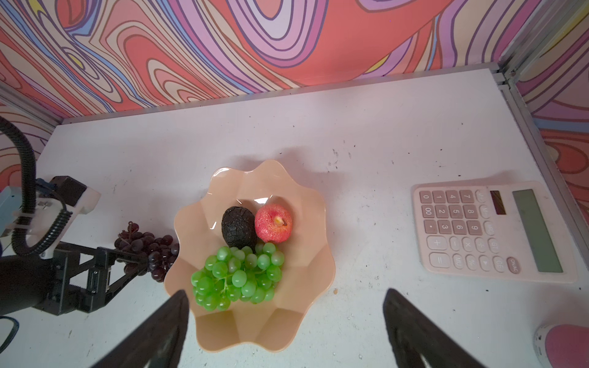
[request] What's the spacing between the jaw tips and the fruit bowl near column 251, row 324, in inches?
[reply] 9.4 in
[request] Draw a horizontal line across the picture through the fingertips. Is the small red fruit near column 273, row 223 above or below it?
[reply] above
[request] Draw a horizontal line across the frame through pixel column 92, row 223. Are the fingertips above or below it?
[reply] below
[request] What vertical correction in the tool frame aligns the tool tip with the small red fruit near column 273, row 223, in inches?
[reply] down: 4.2 in
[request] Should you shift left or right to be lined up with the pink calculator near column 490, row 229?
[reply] right
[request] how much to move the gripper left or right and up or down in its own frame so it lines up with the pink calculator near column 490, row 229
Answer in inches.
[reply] right: 11.4 in / down: 3.9 in
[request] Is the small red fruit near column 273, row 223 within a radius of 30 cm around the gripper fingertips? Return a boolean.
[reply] true
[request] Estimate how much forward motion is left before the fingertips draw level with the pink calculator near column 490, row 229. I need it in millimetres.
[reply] 176 mm
